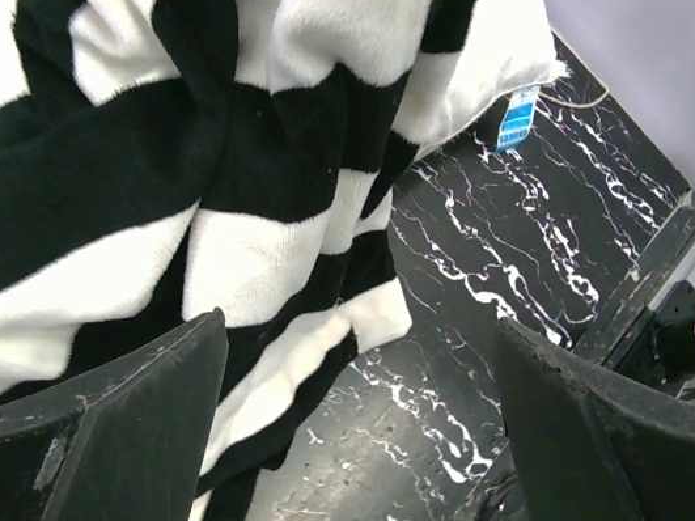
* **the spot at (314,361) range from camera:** 38 cm
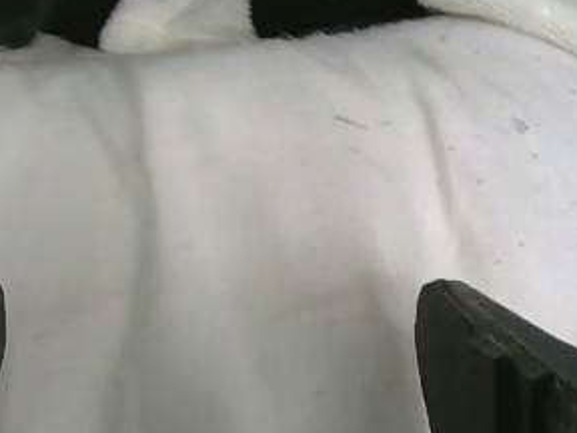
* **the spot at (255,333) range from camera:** 16 cm
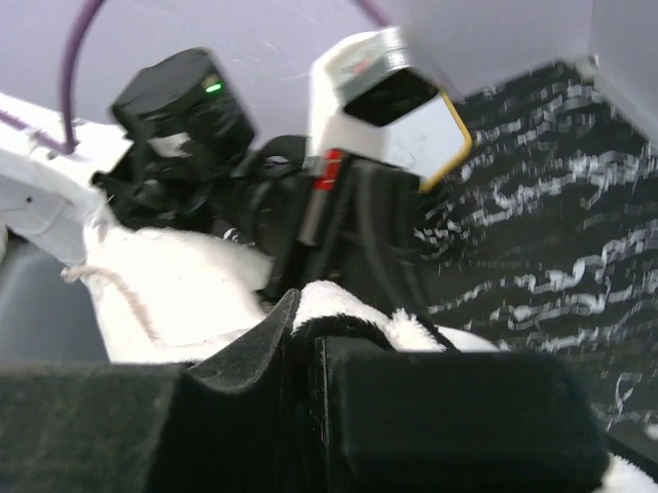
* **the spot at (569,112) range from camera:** 62 cm
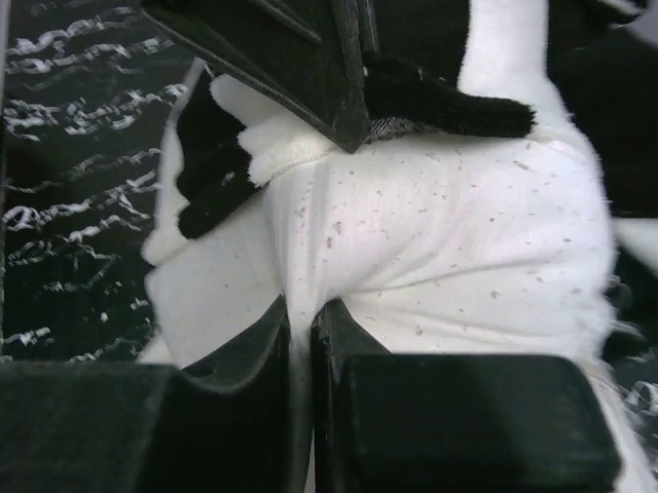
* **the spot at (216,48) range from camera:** 13 cm
